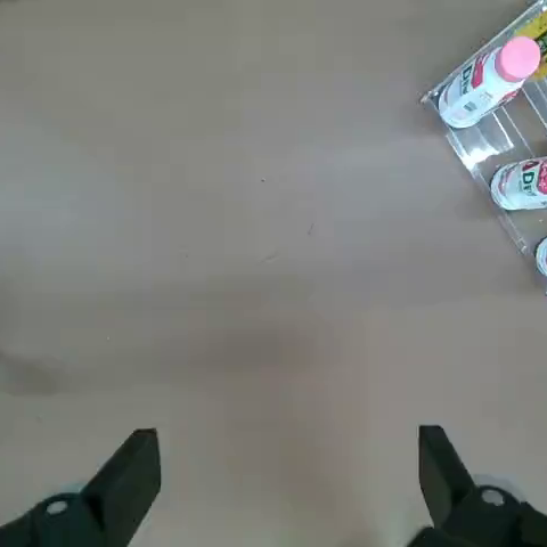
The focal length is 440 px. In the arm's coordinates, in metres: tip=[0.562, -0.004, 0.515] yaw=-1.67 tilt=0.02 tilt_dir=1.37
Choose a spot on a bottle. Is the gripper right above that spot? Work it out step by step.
Bottle: pixel (491, 79)
Spot straight below the gripper: (319, 273)
Offset right in the image ≈ 0.184 m
Offset up in the image ≈ 0.221 m
Image right, in the arm's axes = (cos(yaw), sin(yaw)) = (cos(-1.67), sin(-1.67)) = (-0.099, -0.995)
Image up, in the arm's axes = (-sin(yaw), cos(yaw)) = (0.995, -0.099)
Move = offset right · image right + offset up · image up = 0.184 · (-0.099, -0.995) + 0.221 · (0.995, -0.099) = (0.202, -0.205) m
New position = tip + move = (0.562, -0.004) + (0.202, -0.205) = (0.764, -0.209) m
Distance to move = √(0.202² + (-0.205)²) = 0.288 m
Lined up (within 0.02 m)? 0.288 ≥ 0.02, so no
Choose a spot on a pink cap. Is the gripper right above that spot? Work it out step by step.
Pink cap: pixel (519, 57)
Spot straight below the gripper: (319, 273)
Offset right in the image ≈ 0.201 m
Offset up in the image ≈ 0.234 m
Image right, in the arm's axes = (cos(yaw), sin(yaw)) = (cos(-1.67), sin(-1.67)) = (-0.099, -0.995)
Image up, in the arm's axes = (-sin(yaw), cos(yaw)) = (0.995, -0.099)
Move = offset right · image right + offset up · image up = 0.201 · (-0.099, -0.995) + 0.234 · (0.995, -0.099) = (0.213, -0.223) m
New position = tip + move = (0.562, -0.004) + (0.213, -0.223) = (0.775, -0.227) m
Distance to move = √(0.213² + (-0.223)²) = 0.308 m
Lined up (within 0.02 m)? 0.308 ≥ 0.02, so no
